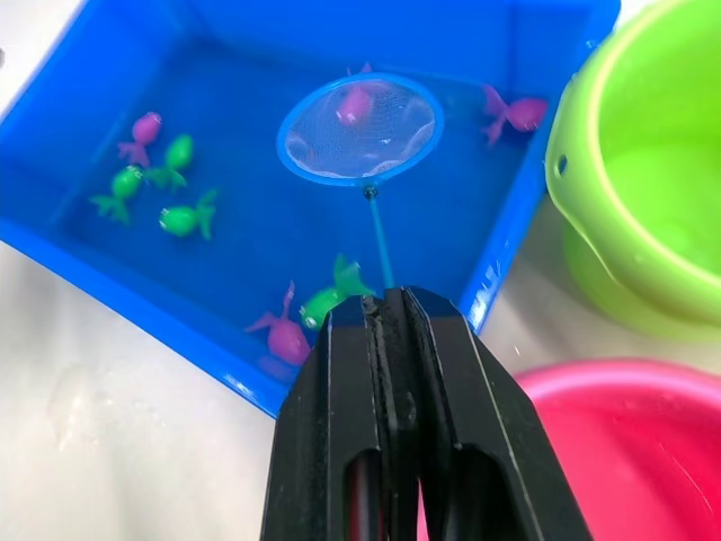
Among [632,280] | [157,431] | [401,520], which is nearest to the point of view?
[401,520]

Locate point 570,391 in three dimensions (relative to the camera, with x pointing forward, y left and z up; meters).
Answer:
(0.133, -0.064, -0.038)

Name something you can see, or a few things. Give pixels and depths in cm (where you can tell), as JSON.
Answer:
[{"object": "net", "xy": [358, 126]}, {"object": "pink fish", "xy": [355, 104], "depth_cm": 19.6}]

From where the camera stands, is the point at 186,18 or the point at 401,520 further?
the point at 186,18

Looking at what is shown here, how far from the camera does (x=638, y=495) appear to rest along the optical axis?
16.5 centimetres

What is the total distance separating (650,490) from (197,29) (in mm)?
364

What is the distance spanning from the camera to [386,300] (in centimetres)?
8.3

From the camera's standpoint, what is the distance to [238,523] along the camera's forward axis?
214 millimetres

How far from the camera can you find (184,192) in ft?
0.903

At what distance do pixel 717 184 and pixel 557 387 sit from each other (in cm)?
13.9

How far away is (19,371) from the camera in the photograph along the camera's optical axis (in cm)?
28.4

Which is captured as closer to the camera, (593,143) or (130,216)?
(593,143)

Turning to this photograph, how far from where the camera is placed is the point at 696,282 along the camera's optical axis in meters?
0.110

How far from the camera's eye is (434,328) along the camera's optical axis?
70mm

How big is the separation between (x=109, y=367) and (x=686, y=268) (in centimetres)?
28.7

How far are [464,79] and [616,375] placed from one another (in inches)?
6.68

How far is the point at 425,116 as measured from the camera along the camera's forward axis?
17.8cm

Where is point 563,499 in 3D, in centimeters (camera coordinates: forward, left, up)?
(5.3, -2.5, -2.8)
